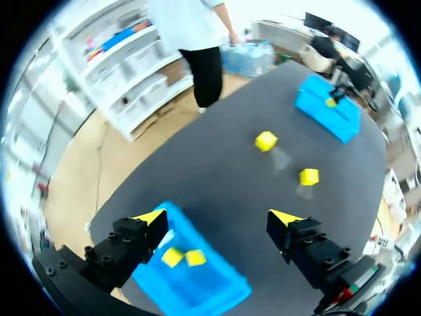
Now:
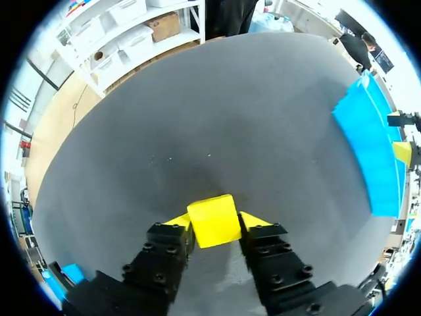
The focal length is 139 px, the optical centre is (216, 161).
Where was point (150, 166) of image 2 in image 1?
[236, 133]
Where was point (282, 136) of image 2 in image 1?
[275, 118]
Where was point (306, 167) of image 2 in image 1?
[287, 125]
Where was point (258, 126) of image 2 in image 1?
[266, 117]
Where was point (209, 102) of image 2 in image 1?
[248, 113]
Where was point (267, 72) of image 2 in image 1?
[263, 98]
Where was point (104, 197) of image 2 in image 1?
[216, 149]
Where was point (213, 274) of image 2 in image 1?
[269, 165]
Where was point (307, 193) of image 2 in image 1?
[291, 133]
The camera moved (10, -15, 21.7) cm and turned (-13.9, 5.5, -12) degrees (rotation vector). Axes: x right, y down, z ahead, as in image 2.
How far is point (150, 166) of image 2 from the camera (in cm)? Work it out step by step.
Same point in image 1: (236, 133)
Lens distortion: too large to triangulate
Depth by eye ≈ 11.4 cm
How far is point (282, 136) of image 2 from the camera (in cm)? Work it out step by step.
Same point in image 1: (275, 118)
Lens distortion: too large to triangulate
Depth by eye ≈ 12.7 cm
